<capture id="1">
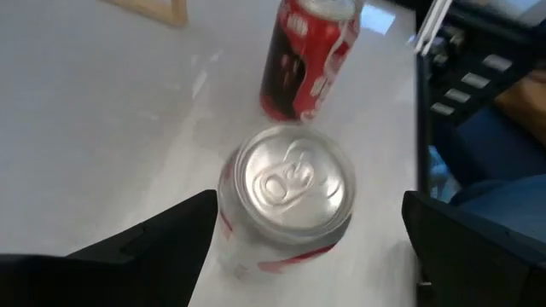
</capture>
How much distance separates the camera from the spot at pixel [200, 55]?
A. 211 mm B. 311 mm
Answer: B
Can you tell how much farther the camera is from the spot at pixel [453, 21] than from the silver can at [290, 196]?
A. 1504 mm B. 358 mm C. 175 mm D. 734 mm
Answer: B
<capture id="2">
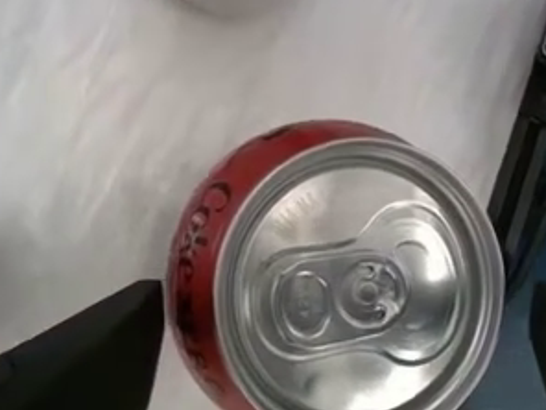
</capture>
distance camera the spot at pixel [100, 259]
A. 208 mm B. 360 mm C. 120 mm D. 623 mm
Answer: A
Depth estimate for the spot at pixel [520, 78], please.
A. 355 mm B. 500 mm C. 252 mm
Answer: C
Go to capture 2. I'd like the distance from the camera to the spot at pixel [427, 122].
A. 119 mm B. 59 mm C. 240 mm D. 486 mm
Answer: C
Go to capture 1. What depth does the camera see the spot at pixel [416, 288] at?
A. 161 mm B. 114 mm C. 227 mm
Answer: C
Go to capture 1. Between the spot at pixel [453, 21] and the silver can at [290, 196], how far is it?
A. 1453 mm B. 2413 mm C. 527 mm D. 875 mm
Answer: C
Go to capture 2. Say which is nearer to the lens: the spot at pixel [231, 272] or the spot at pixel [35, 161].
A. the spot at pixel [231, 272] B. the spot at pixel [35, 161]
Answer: A
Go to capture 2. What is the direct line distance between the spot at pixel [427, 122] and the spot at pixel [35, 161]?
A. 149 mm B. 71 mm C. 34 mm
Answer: A
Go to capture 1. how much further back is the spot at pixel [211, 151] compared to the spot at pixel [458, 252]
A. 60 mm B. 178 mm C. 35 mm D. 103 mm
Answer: B
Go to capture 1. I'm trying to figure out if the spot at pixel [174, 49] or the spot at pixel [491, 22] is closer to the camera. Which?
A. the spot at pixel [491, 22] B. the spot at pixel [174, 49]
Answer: B
